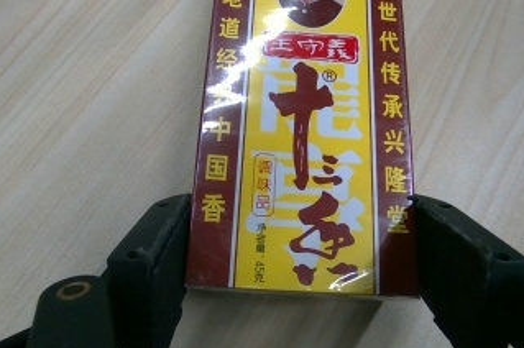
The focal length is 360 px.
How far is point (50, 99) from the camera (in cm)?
12.2
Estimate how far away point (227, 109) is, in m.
0.092
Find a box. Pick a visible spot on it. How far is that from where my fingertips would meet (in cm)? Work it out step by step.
Where the fingertips would meet: at (298, 220), depth: about 11.4 cm
Box: at (303, 220), depth: about 8.5 cm
Ahead = object depth - fingertip depth = 8.5 - 11.4 = -2.9 cm
Right of the fingertips: about -0.1 cm
Down from the fingertips: about -0.2 cm
Straight-line distance = sqrt(ahead^2 + right^2 + down^2) = sqrt((-2.9)^2 + (-0.1)^2 + (-0.2)^2) = 2.9 cm
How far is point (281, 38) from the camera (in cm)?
9.8
